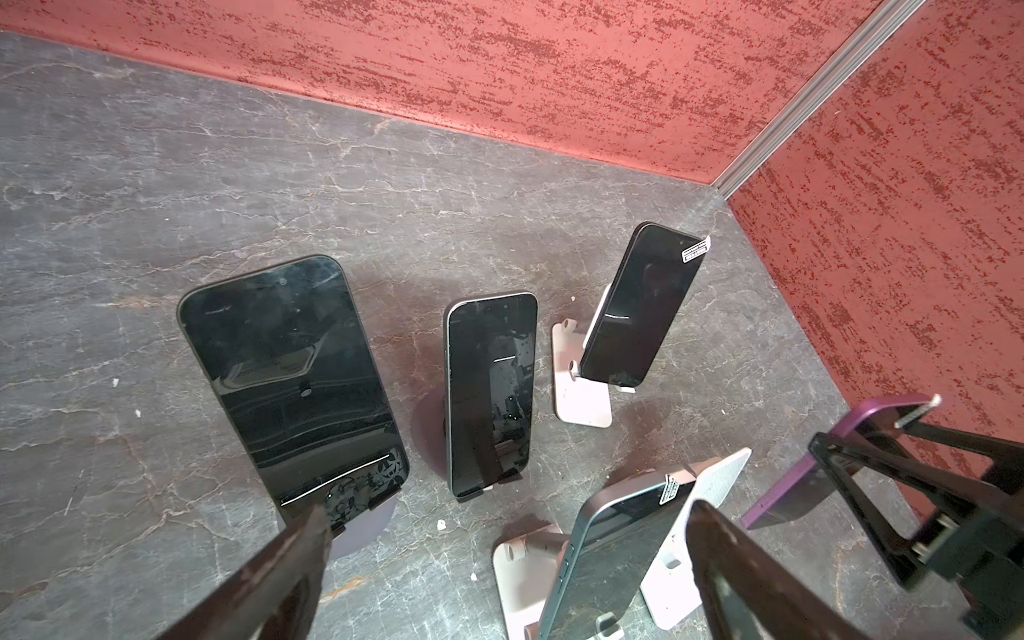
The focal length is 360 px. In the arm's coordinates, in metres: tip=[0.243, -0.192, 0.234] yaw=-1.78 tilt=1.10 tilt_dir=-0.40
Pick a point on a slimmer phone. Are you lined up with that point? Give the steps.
Slimmer phone: pixel (490, 388)
Where the gripper would land if lowered straight down: (403, 557)
Gap right in the image ≈ 0.034 m
Gap up in the image ≈ 0.094 m
Image right, in the arm's axes = (cos(yaw), sin(yaw)) = (cos(-1.78), sin(-1.78)) = (-0.208, -0.978)
Image up, in the arm's axes = (-sin(yaw), cos(yaw)) = (0.978, -0.208)
Move = gap right × image right + gap up × image up = 0.034 × (-0.208, -0.978) + 0.094 × (0.978, -0.208) = (0.085, -0.053) m
New position = tip + move = (0.243, -0.192) + (0.085, -0.053) = (0.328, -0.245) m
Distance to move = √(0.085² + (-0.053)²) = 0.100 m
Lined up (within 0.02 m)? 0.100 ≥ 0.02, so no
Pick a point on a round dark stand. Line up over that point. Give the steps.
Round dark stand: pixel (372, 532)
Where the gripper would land if lowered straight down: (403, 557)
Gap right in the image ≈ -0.026 m
Gap up in the image ≈ 0.016 m
Image right, in the arm's axes = (cos(yaw), sin(yaw)) = (cos(-1.78), sin(-1.78)) = (-0.208, -0.978)
Image up, in the arm's axes = (-sin(yaw), cos(yaw)) = (0.978, -0.208)
Move = gap right × image right + gap up × image up = -0.026 × (-0.208, -0.978) + 0.016 × (0.978, -0.208) = (0.021, 0.022) m
New position = tip + move = (0.243, -0.192) + (0.021, 0.022) = (0.264, -0.170) m
Distance to move = √(0.021² + 0.022²) = 0.030 m
Lined up before moving (within 0.02 m)? 0.030 ≥ 0.02, so no
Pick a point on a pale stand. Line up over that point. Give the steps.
Pale stand: pixel (520, 576)
Where the gripper would land if lowered straight down: (403, 557)
Gap right in the image ≈ 0.092 m
Gap up in the image ≈ -0.011 m
Image right, in the arm's axes = (cos(yaw), sin(yaw)) = (cos(-1.78), sin(-1.78)) = (-0.208, -0.978)
Image up, in the arm's axes = (-sin(yaw), cos(yaw)) = (0.978, -0.208)
Move = gap right × image right + gap up × image up = 0.092 × (-0.208, -0.978) + (-0.011) × (0.978, -0.208) = (-0.030, -0.088) m
New position = tip + move = (0.243, -0.192) + (-0.030, -0.088) = (0.213, -0.280) m
Distance to move = √((-0.030)² + (-0.088)²) = 0.093 m
Lined up before moving (within 0.02 m)? 0.093 ≥ 0.02, so no
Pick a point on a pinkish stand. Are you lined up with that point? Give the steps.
Pinkish stand: pixel (581, 399)
Where the gripper would land if lowered straight down: (403, 557)
Gap right in the image ≈ 0.164 m
Gap up in the image ≈ 0.137 m
Image right, in the arm's axes = (cos(yaw), sin(yaw)) = (cos(-1.78), sin(-1.78)) = (-0.208, -0.978)
Image up, in the arm's axes = (-sin(yaw), cos(yaw)) = (0.978, -0.208)
Move = gap right × image right + gap up × image up = 0.164 × (-0.208, -0.978) + 0.137 × (0.978, -0.208) = (0.100, -0.189) m
New position = tip + move = (0.243, -0.192) + (0.100, -0.189) = (0.343, -0.381) m
Distance to move = √(0.100² + (-0.189)²) = 0.214 m
Lined up (within 0.02 m)? 0.214 ≥ 0.02, so no
